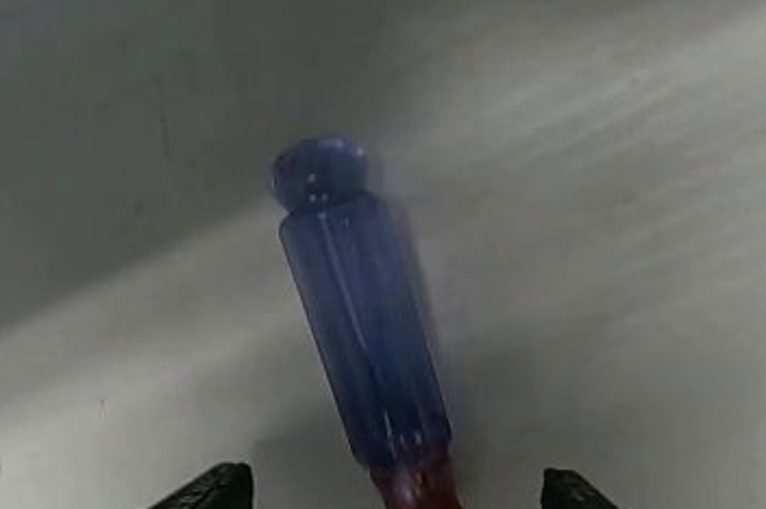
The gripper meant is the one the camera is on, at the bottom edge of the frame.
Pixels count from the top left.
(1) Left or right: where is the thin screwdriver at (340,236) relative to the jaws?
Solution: Left.
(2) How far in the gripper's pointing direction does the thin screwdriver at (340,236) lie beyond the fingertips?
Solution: 2.6 cm.
